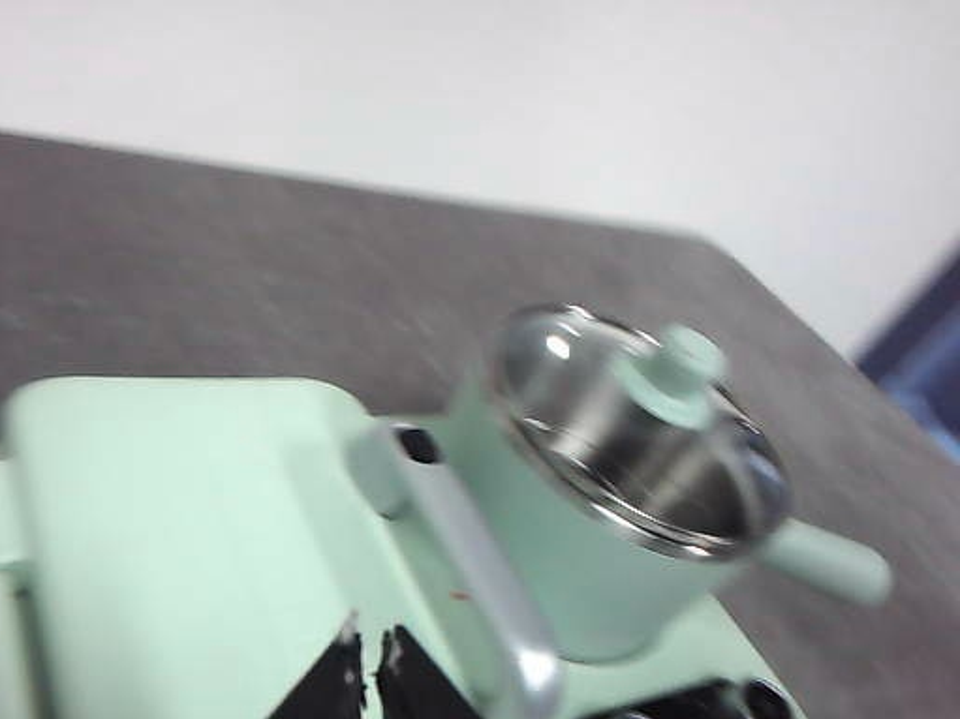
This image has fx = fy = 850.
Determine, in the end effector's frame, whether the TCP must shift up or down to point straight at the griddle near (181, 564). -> down
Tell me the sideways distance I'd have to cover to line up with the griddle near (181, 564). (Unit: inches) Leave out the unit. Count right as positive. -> -2.8
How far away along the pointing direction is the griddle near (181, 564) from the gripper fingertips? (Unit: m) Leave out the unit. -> 0.170
